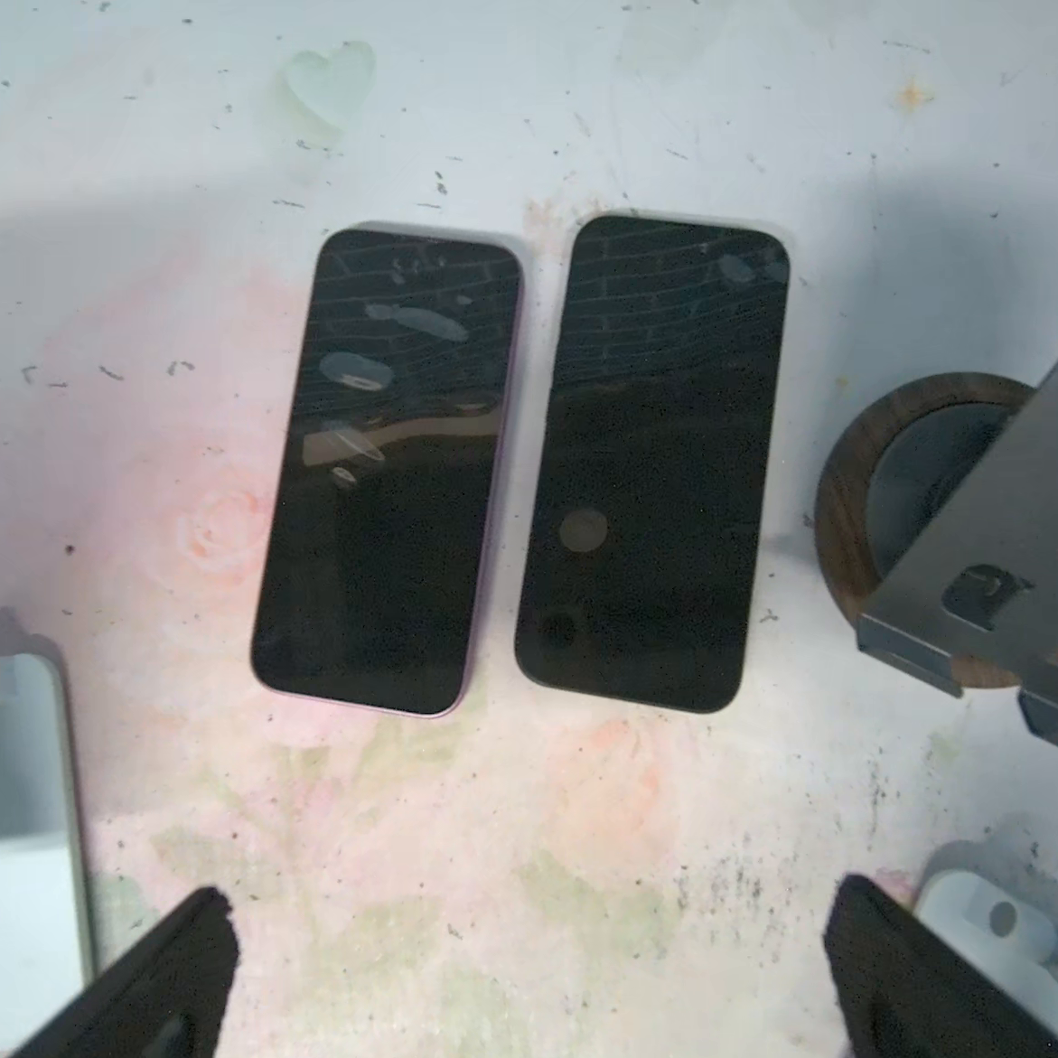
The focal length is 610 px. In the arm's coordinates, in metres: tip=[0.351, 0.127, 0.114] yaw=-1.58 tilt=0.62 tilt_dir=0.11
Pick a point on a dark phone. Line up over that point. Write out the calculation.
Dark phone: at (413, 307)
Going straight down, the gripper lands at: (541, 783)
Error right in the image ≈ -0.041 m
Error up in the image ≈ 0.146 m
Image right, in the arm's axes = (cos(yaw), sin(yaw)) = (cos(-1.58), sin(-1.58)) = (-0.009, -1.000)
Image up, in the arm's axes = (-sin(yaw), cos(yaw)) = (1.000, -0.009)
Move = error right * image right + error up * image up = -0.041 * (-0.009, -1.000) + 0.146 * (1.000, -0.009) = (0.146, 0.040) m
New position = tip + move = (0.351, 0.127) + (0.146, 0.040) = (0.497, 0.167) m
Length of the move = sqrt(0.146^2 + 0.040^2) = 0.151 m
Already lined up (within 0.02 m)? 0.151 >= 0.02, so no
